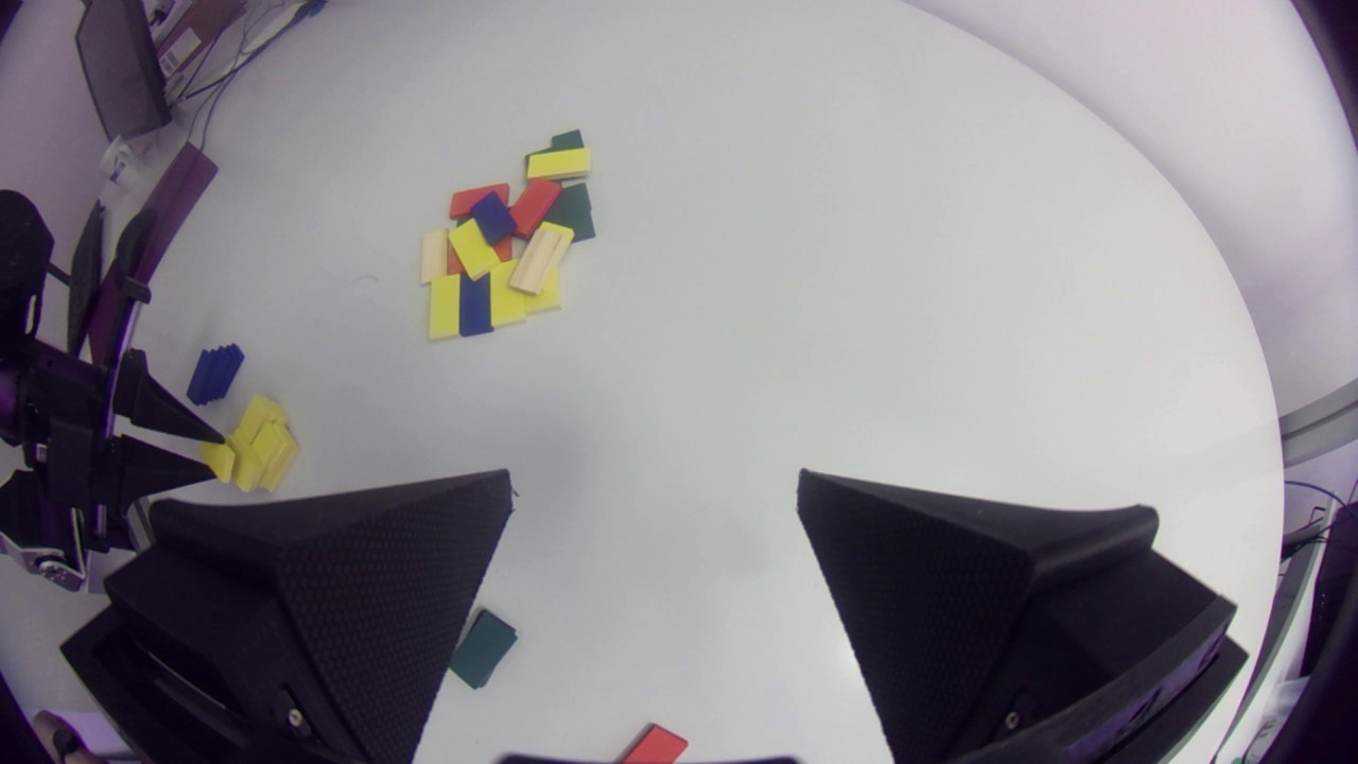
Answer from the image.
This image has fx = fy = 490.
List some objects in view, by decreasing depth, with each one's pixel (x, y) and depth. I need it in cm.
dark green block: [572, 209], 29.3 cm
red block: [539, 194], 29.3 cm
blue block: [495, 222], 28.1 cm
blue block: [474, 309], 27.4 cm
natural wooden block: [545, 249], 27.3 cm
dark green block: [488, 639], 20.7 cm
red block: [658, 745], 18.9 cm

